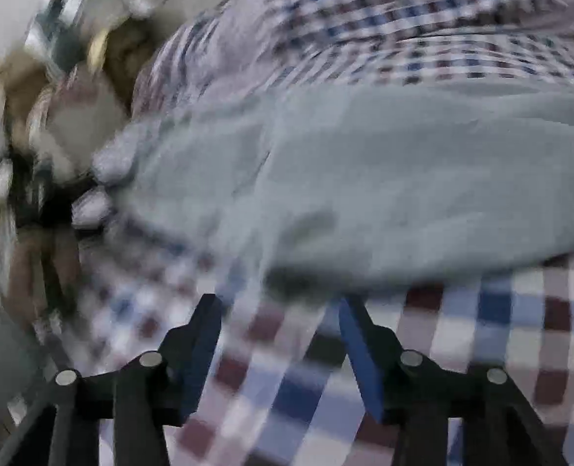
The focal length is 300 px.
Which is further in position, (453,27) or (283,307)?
(453,27)

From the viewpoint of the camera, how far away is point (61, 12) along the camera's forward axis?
3.137 ft

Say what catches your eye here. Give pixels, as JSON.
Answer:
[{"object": "checked bedcover", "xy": [532, 349]}]

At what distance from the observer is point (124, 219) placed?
43.4 cm

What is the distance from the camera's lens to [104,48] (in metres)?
1.021

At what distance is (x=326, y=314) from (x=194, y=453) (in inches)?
5.70

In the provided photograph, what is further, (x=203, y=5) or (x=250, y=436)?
(x=203, y=5)

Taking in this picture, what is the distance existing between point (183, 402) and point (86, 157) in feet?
4.586

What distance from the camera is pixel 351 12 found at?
1.718 feet

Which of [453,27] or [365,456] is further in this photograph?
[453,27]

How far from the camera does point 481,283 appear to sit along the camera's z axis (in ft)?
0.601

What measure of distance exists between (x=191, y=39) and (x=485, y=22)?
30.81 inches

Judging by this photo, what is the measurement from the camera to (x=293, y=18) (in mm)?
570

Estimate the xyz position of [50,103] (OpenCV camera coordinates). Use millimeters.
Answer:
(-989, -536, 893)

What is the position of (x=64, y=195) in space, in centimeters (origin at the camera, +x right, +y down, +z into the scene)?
(-28.7, -4.6, 31.3)

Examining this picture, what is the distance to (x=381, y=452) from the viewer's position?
5.30 inches

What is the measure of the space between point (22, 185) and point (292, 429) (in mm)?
1812

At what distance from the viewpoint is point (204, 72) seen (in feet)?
2.435
